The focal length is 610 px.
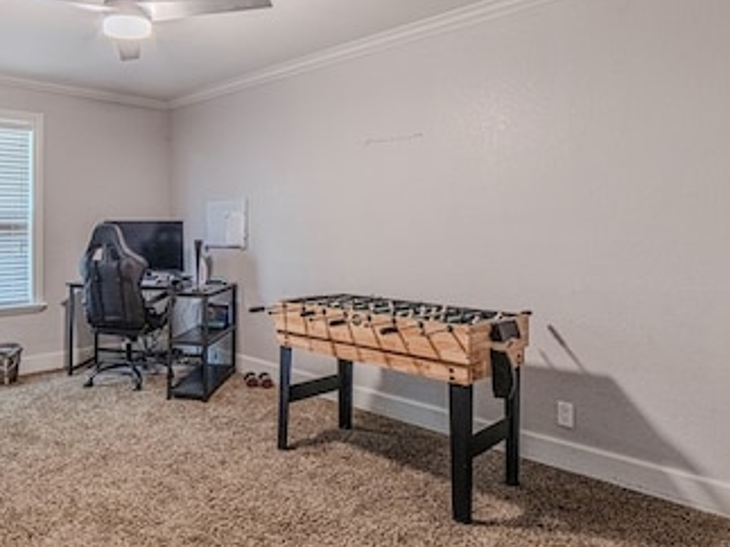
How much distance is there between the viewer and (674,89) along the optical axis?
3.05 metres

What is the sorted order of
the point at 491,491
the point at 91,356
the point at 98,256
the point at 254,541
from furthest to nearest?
the point at 91,356, the point at 98,256, the point at 491,491, the point at 254,541

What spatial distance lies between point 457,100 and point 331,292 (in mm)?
1569

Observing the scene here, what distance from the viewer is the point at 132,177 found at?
5347 millimetres

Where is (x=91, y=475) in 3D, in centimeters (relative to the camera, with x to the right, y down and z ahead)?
(-136, 100, 294)

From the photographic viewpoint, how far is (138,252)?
497 cm

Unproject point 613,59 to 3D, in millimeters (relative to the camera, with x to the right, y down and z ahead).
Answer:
(1157, -1050, 3186)

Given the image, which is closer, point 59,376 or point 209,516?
point 209,516

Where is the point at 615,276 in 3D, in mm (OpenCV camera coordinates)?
(1144, -11, 3293)

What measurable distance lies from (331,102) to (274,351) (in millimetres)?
1971

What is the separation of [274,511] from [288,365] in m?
0.88

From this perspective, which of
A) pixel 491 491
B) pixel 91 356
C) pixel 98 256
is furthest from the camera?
pixel 91 356

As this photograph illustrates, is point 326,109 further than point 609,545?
Yes

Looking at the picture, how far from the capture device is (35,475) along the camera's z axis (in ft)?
9.43

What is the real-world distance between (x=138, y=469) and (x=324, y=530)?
3.45 feet

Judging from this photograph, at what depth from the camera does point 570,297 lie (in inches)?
135

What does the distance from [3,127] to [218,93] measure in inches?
72.4

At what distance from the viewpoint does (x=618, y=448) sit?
334cm

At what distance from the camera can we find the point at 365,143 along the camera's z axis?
13.6 feet

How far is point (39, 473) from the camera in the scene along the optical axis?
9.53 feet

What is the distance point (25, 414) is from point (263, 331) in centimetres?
189

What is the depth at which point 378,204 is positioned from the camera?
4.11 metres

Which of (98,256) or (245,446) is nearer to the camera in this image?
(245,446)
